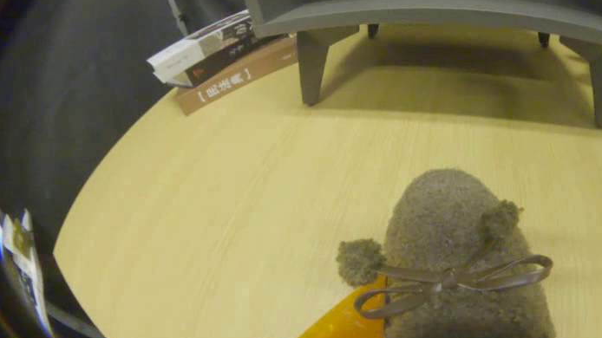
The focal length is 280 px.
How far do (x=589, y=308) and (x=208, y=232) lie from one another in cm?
28.8

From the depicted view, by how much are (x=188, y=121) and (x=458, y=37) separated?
46.8 cm

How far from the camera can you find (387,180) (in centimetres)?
20.8

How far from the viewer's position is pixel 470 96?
0.830 feet

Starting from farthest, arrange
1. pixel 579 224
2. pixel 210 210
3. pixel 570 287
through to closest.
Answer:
1. pixel 210 210
2. pixel 579 224
3. pixel 570 287

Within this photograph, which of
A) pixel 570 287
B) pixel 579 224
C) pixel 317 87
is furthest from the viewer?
pixel 317 87

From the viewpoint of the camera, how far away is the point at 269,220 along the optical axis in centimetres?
21.6

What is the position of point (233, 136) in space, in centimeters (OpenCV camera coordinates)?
(-8.3, -4.3, 33.0)

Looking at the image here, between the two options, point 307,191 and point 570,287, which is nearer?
point 570,287

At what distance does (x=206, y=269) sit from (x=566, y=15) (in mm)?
393

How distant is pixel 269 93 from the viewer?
388 millimetres

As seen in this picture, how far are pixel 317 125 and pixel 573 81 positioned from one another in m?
0.345

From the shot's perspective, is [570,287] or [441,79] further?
[441,79]

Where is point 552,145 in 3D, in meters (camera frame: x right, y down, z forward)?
(0.217, -0.025, 0.171)

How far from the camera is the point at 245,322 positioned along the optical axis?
6.23 inches

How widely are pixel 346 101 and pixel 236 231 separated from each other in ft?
0.654

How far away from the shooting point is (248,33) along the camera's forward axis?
420mm

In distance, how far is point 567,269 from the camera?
100 millimetres

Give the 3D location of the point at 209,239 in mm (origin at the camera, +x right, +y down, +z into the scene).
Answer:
(-82, 66, 222)

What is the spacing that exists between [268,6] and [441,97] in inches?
8.62

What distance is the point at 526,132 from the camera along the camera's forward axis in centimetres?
19.3

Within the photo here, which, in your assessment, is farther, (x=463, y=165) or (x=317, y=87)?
(x=317, y=87)

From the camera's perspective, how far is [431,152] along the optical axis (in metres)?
0.214
